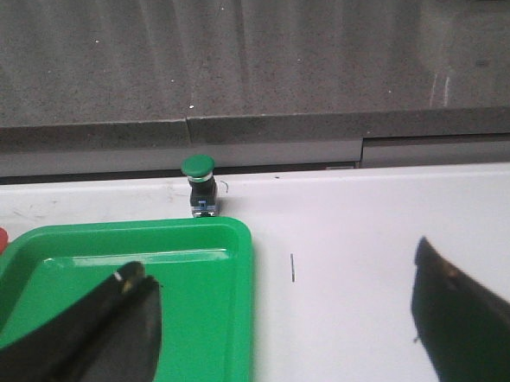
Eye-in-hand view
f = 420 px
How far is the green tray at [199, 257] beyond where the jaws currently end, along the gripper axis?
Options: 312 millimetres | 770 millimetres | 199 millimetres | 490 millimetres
312 millimetres
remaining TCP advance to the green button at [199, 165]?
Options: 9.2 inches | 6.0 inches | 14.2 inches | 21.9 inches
14.2 inches
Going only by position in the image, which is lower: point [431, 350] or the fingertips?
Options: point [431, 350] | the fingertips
point [431, 350]
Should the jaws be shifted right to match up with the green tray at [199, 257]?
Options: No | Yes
No
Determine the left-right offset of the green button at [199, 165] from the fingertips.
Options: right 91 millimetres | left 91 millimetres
left 91 millimetres
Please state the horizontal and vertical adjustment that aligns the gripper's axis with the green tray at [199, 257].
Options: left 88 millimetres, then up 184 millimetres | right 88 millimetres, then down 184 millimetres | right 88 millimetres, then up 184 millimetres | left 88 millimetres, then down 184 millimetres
left 88 millimetres, then down 184 millimetres
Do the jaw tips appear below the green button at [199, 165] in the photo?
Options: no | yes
yes
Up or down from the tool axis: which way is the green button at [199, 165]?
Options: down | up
down
